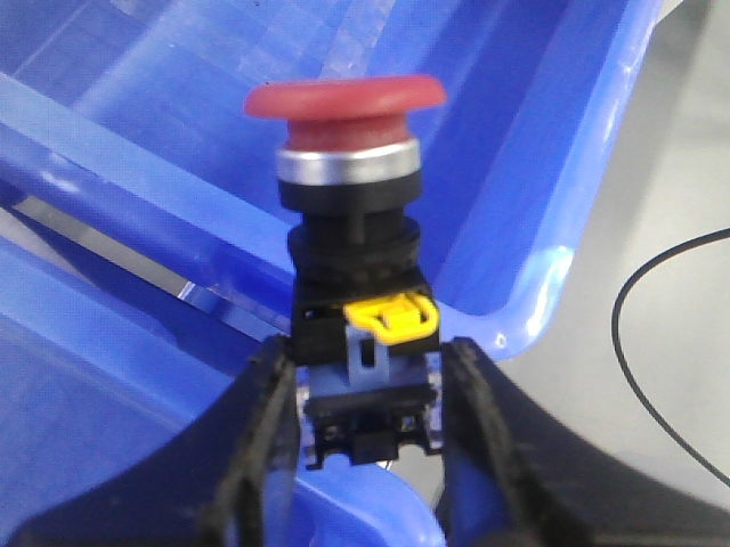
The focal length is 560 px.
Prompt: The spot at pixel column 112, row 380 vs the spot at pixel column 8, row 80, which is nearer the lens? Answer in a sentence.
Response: The spot at pixel column 112, row 380 is in front.

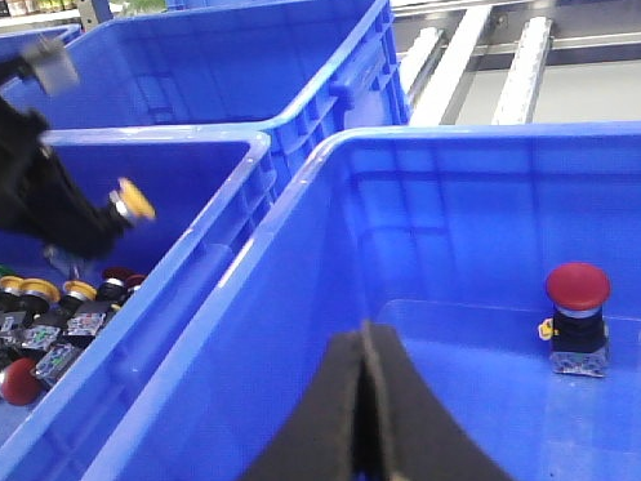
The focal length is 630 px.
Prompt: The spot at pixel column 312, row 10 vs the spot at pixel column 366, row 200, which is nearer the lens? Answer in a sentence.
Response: The spot at pixel column 366, row 200 is in front.

